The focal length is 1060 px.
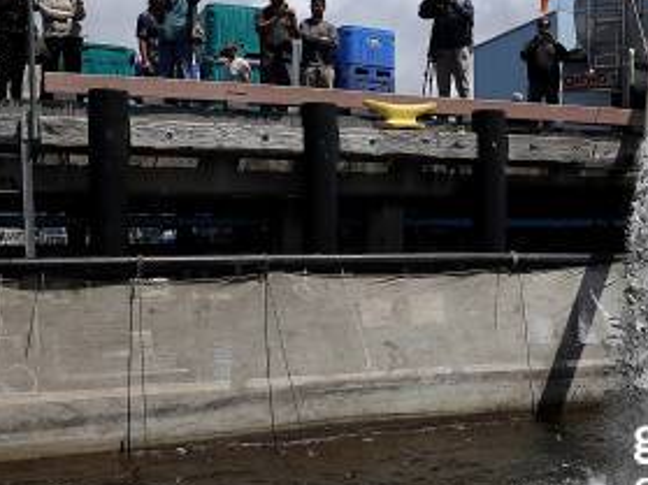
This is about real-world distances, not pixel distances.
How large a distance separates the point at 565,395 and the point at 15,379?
567 cm

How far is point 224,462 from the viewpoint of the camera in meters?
9.65

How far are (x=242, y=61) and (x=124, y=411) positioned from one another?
29.5 feet

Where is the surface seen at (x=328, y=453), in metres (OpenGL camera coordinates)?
(0.04, -2.00, -9.99)

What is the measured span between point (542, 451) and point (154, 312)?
3.88 meters

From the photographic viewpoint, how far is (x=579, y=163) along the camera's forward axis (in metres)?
13.5

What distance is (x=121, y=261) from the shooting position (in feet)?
33.1

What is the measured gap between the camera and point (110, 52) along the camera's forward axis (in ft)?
57.7

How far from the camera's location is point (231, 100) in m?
12.8

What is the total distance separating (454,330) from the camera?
11.3 meters

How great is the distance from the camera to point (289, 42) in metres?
14.6

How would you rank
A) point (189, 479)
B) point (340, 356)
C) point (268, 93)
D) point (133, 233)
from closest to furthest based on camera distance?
point (189, 479) < point (340, 356) < point (268, 93) < point (133, 233)

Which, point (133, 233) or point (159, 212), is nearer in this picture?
point (159, 212)

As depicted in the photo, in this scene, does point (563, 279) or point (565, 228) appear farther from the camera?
point (565, 228)

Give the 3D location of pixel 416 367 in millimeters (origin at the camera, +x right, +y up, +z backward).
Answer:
(977, -1324, -11091)

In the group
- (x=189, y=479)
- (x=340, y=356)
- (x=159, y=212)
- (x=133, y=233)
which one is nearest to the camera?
(x=189, y=479)

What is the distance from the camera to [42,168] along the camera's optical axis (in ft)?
38.3

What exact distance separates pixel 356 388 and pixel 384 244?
115 inches

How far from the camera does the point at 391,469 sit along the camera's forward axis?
364 inches

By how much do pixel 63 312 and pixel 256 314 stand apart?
1.77 meters

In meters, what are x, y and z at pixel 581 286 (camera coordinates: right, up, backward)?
(2.91, -0.49, -11.68)

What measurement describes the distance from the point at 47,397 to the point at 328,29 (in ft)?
23.0
